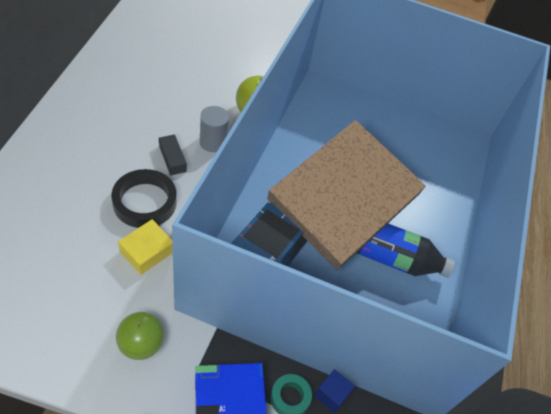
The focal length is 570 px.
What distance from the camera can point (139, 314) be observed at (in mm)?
765

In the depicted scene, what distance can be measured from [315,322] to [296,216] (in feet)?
0.611

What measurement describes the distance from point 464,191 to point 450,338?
47.4 centimetres

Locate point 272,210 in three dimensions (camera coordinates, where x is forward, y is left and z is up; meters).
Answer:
(0.870, 0.004, -0.006)

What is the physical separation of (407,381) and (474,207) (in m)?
0.407

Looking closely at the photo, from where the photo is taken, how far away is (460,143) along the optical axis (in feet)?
3.643

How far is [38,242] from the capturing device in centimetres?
86.9

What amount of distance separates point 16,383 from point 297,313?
37.9 centimetres

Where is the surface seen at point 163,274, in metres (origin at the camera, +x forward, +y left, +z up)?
(0.864, 0.170, -0.102)

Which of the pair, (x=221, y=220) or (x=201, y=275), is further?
(x=221, y=220)

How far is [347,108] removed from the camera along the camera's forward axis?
1127 millimetres

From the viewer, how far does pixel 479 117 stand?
111.6cm

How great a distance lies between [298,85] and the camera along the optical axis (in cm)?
112.9

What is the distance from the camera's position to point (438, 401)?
74.6 centimetres

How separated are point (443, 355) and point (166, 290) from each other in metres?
0.406

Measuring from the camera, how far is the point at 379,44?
1.076 metres

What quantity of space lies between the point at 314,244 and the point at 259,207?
145 mm

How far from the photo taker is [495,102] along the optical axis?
3.537ft

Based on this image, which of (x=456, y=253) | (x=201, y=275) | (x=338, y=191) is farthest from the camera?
(x=456, y=253)

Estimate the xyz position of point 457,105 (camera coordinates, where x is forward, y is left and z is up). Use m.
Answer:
(1.114, -0.355, 0.197)

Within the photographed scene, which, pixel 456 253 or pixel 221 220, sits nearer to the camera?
pixel 221 220

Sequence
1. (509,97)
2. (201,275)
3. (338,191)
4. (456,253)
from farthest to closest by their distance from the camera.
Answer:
(509,97) > (456,253) > (338,191) > (201,275)
